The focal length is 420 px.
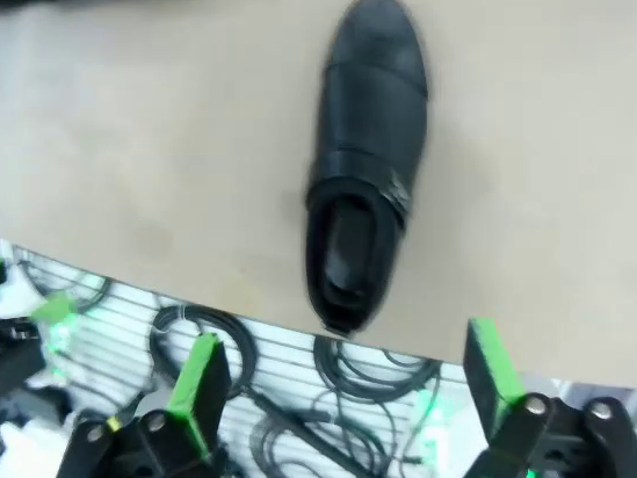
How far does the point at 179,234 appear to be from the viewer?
0.412m

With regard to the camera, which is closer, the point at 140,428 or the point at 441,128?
the point at 140,428

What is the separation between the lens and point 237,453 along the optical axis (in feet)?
2.272

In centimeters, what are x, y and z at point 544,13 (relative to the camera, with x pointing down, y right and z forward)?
(-19.6, 19.3, 28.9)

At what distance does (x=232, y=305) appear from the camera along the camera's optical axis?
425 millimetres

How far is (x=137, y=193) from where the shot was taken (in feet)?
1.332

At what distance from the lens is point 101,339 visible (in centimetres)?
66.4

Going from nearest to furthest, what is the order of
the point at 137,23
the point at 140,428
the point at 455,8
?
the point at 140,428 → the point at 455,8 → the point at 137,23

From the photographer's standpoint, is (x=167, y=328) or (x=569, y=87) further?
(x=167, y=328)

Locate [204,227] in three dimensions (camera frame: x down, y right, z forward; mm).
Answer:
(-11, -112, 405)

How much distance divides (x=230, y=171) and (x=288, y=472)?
1.868ft

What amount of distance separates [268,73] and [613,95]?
12.31 inches

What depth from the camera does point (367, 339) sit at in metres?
0.410

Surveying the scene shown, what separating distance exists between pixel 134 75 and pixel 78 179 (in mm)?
135

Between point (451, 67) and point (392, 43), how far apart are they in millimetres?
62

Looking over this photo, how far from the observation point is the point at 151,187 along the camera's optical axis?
401 millimetres

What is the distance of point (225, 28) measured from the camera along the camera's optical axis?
0.342 meters

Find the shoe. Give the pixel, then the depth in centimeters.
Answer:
(361, 160), 27.6 centimeters
